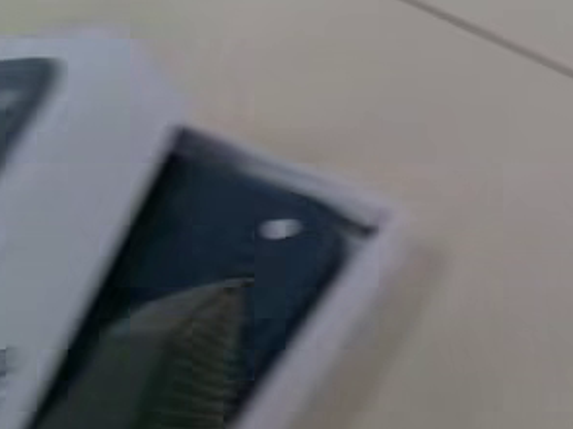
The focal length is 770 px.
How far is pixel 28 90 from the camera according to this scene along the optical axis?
17.1cm

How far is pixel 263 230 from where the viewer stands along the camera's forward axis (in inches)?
7.10

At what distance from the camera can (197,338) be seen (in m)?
0.084

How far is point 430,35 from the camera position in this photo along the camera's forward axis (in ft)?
0.895

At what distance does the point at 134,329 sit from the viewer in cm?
8.2

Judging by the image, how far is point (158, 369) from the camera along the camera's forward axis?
0.238 ft

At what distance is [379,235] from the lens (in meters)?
0.191

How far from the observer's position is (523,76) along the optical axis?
256mm

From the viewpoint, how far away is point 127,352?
7.7 cm
